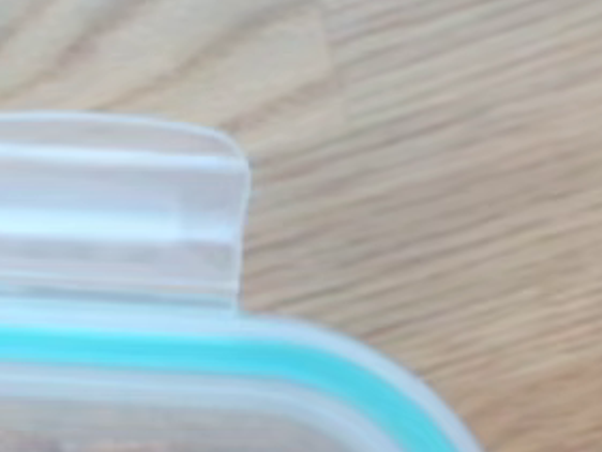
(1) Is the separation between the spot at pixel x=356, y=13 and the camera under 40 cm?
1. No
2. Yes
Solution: 2
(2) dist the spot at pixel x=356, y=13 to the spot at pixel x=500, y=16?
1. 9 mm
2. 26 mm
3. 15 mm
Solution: 2
